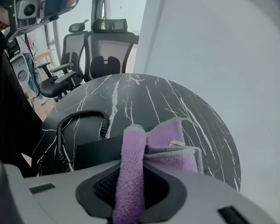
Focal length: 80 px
From the camera's viewpoint, is pixel (114, 75) closer in than pixel (114, 118)? -> no
Check the photo: how much farther is pixel (142, 78) than the flat black desk phone at (91, 146)? Tell me briefly. -> It's 33.5 centimeters deeper.
i need the depth for pixel (140, 172)
Tell me briefly. -> About 7.7 centimeters.
What distance is pixel (160, 91) from the camera at? Tell me briefly. -> It's about 39.6 centimeters away.
